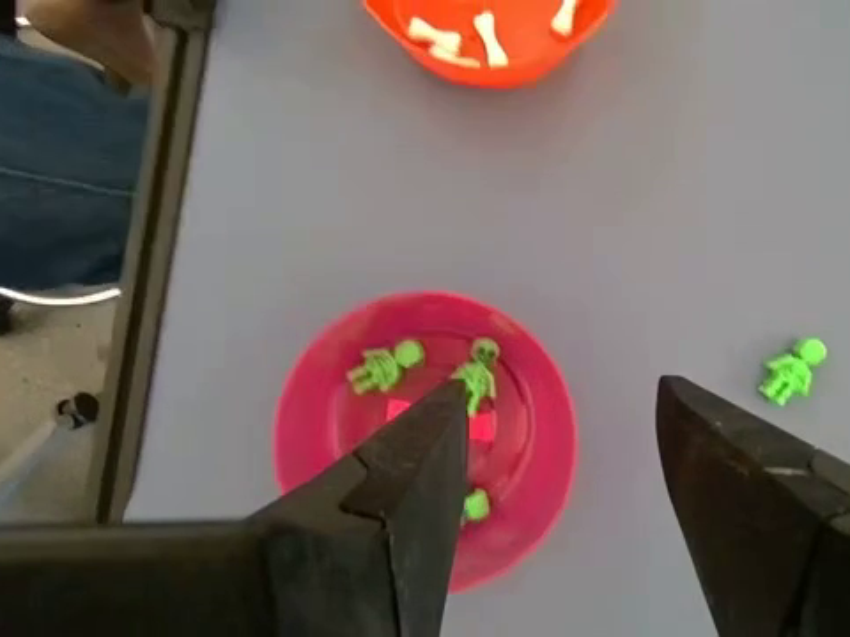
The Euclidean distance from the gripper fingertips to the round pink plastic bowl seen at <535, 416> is 6.0 inches.
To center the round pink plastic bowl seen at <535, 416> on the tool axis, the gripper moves 0.1 inches right and 3.1 inches down.
